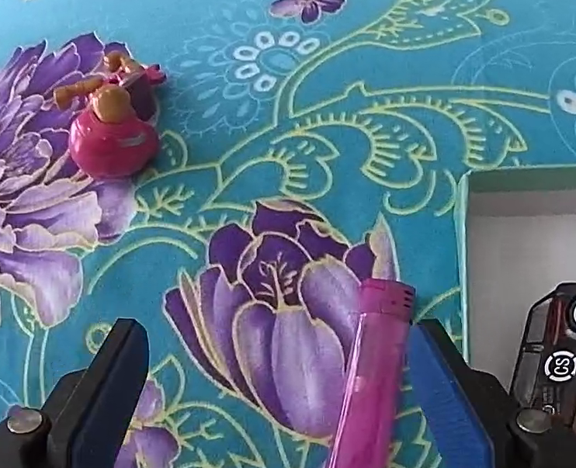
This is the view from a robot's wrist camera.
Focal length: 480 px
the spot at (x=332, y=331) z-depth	17.6 cm
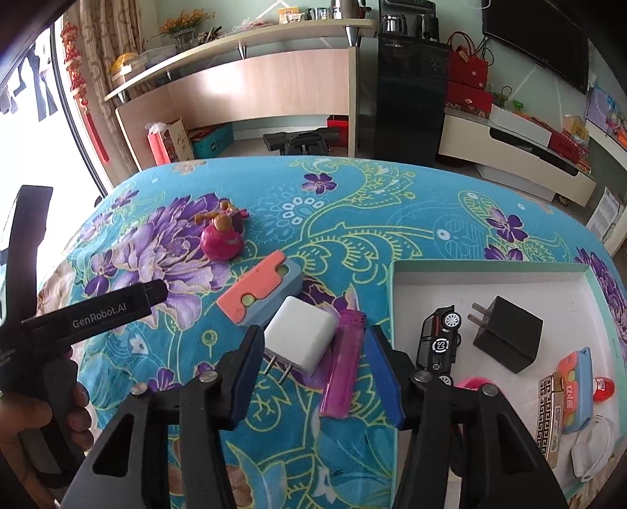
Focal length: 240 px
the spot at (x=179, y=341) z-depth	17.3 cm
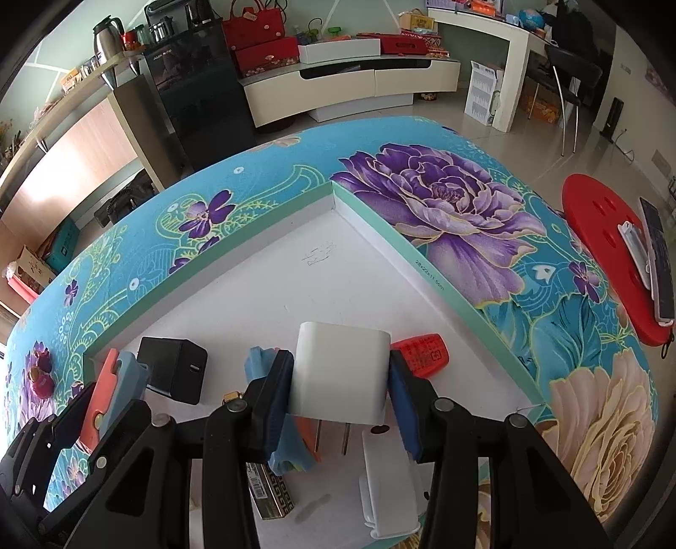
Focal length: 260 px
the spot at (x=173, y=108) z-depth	70.4 cm
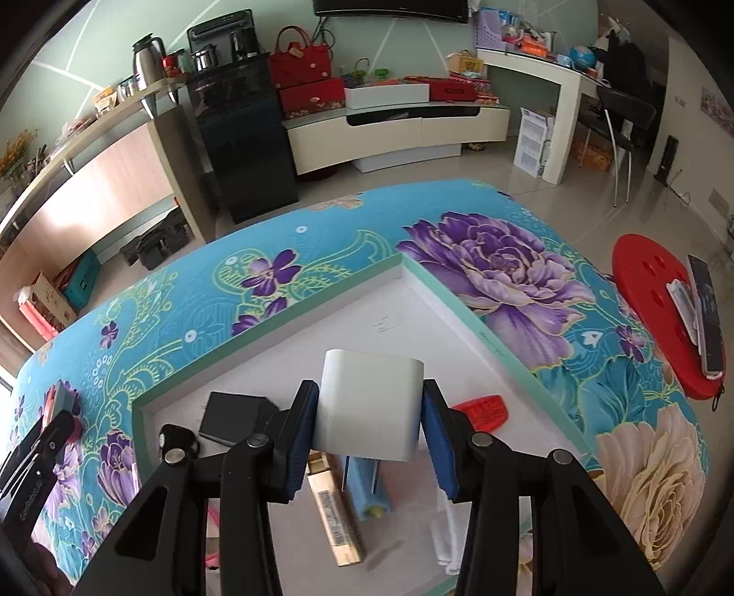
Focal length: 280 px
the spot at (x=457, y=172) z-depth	130.4 cm
